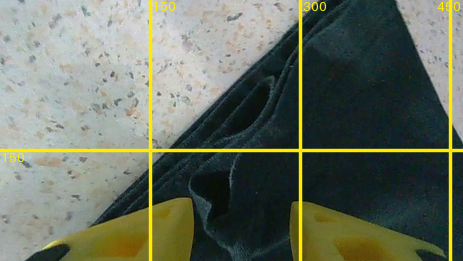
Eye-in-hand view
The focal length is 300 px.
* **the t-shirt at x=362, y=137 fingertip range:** 0.105 m.
